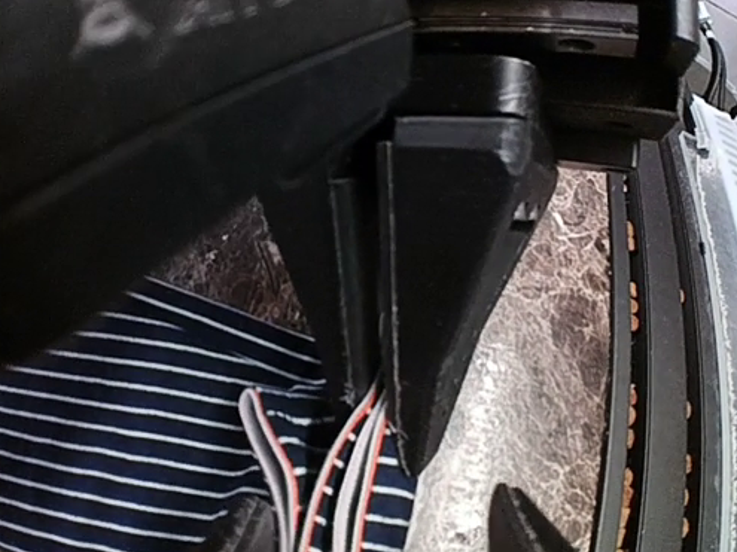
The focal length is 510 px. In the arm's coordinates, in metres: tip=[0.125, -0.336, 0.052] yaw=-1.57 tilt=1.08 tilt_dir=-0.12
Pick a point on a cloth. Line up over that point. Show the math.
Cloth: at (96, 459)
Spot straight below the gripper: (377, 519)
Gap right in the picture ≈ -0.072 m
Gap up in the picture ≈ 0.012 m
Picture right, in the arm's axes = (cos(yaw), sin(yaw)) = (cos(-1.57), sin(-1.57)) = (0.001, -1.000)
Picture up, in the arm's axes = (-sin(yaw), cos(yaw)) = (1.000, 0.001)
Move = gap right × picture right + gap up × picture up = -0.072 × (0.001, -1.000) + 0.012 × (1.000, 0.001) = (0.012, 0.072) m
Target = tip + move = (0.125, -0.336) + (0.012, 0.072) = (0.137, -0.264) m
Distance to move = √(0.012² + 0.072²) = 0.073 m
Already lined up (within 0.02 m)? 0.073 ≥ 0.02, so no
